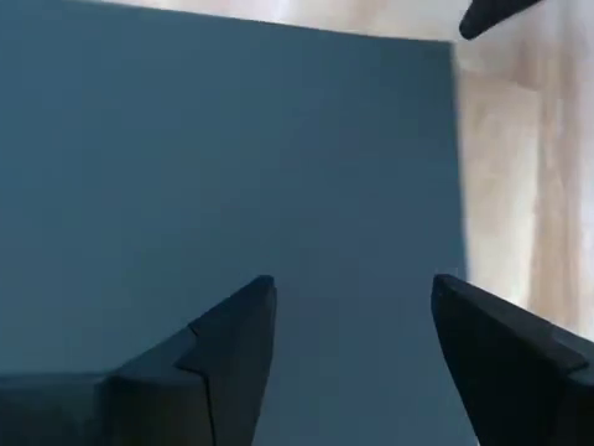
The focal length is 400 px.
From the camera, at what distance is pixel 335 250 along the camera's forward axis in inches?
6.28

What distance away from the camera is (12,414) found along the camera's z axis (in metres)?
0.036

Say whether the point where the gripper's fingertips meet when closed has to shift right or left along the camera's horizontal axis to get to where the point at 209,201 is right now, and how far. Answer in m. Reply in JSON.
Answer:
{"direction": "left", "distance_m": 0.050}

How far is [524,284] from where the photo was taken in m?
0.168

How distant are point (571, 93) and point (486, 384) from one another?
0.180 metres

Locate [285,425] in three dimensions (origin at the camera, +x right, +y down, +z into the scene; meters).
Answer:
(-0.004, 0.073, 0.144)

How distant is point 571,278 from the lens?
171 millimetres

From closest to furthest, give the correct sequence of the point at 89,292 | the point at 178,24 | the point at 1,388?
the point at 1,388, the point at 89,292, the point at 178,24

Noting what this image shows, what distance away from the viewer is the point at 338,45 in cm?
17.9

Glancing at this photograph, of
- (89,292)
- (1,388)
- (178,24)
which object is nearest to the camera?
(1,388)

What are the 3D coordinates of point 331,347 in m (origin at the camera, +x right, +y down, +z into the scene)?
(0.013, 0.047, 0.151)

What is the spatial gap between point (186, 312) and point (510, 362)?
111 mm

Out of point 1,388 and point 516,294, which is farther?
point 516,294

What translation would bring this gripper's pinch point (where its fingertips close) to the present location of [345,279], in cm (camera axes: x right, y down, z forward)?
(0.2, 0.2, 4.9)

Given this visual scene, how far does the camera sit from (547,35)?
0.646 feet

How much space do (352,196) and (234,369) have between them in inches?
4.22

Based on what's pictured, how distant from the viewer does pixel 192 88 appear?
165 millimetres

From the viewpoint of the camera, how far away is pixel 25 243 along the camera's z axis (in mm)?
145

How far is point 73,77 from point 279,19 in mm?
87

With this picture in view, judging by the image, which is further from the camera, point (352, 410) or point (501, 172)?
point (501, 172)

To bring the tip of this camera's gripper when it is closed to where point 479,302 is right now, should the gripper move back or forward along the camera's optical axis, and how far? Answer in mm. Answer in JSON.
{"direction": "back", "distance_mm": 25}

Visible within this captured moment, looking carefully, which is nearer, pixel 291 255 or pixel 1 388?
pixel 1 388

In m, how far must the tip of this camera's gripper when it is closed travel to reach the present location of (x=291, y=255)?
0.052

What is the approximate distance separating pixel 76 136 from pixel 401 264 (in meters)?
0.135

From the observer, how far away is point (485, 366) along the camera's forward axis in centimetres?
7.7

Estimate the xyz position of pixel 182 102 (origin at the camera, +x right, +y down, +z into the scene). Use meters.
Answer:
(-0.046, -0.048, 0.164)

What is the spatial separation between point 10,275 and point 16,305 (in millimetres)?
10
